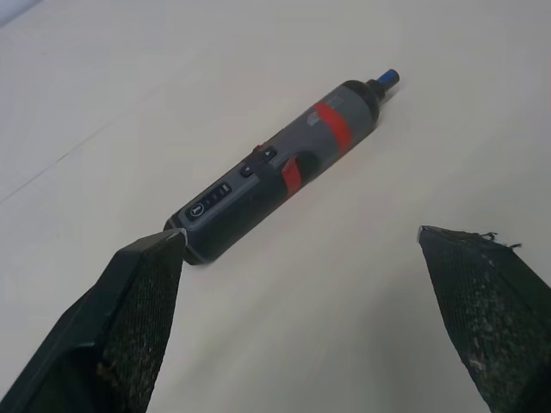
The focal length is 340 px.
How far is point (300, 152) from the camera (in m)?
0.20
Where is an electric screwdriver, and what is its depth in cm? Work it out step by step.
Position in the image: (308, 145)
Edge pixels: (269, 139), (305, 183)
Size in the image = sqrt((305 - 269)^2 + (183 - 139)^2) = 57 px
Real size: about 3.5 cm
Depth = focal length * real size / size in the image = 340 * 3.5 / 57 = 20.9 cm
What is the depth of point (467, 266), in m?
0.08
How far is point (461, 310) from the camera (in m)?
0.08
